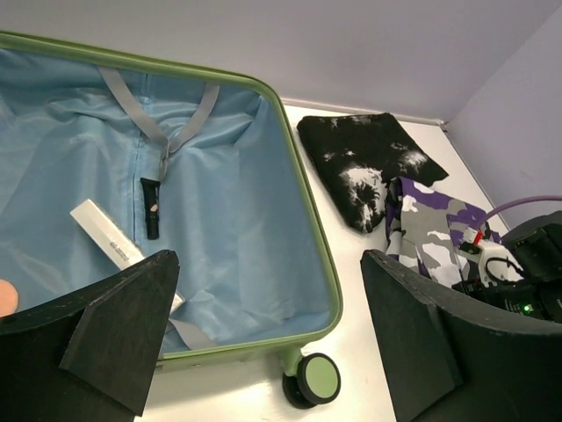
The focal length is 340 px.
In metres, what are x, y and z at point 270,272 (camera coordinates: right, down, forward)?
(-0.018, 0.078, 0.482)

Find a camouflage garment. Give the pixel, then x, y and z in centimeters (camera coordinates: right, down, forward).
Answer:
(431, 221), at (27.0, 1.1, 62.3)

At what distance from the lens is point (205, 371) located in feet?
1.307

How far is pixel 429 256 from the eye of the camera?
0.585m

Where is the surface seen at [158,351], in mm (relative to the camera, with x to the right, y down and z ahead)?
(-46, 50, 127)

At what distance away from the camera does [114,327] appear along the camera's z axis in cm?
9.4

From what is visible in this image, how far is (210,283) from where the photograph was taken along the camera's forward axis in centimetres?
44.3

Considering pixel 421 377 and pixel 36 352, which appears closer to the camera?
pixel 36 352

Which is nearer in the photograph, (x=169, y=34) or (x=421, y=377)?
(x=421, y=377)

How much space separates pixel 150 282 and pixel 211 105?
48.4 cm

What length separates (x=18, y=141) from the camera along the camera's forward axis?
0.461m

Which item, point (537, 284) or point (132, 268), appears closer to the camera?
point (132, 268)

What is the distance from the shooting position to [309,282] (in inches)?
16.79

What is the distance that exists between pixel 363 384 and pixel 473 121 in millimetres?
784

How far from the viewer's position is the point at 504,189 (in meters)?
0.849

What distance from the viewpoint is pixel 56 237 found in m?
0.410

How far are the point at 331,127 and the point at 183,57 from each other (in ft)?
1.008

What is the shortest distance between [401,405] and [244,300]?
36.8 centimetres
